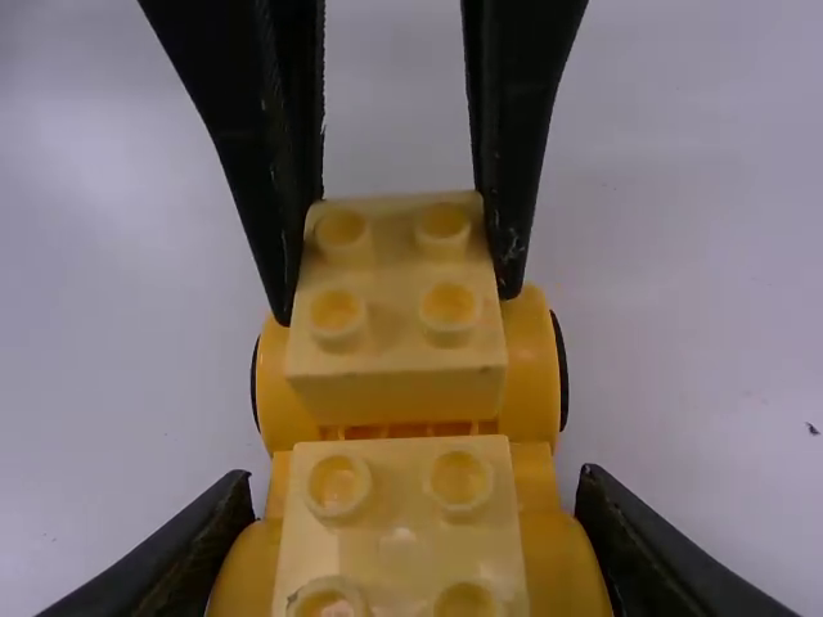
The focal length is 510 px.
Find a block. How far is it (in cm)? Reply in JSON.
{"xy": [401, 526], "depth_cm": 6.4}
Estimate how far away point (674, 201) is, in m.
0.151
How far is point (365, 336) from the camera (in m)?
0.074
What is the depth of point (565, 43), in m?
0.064
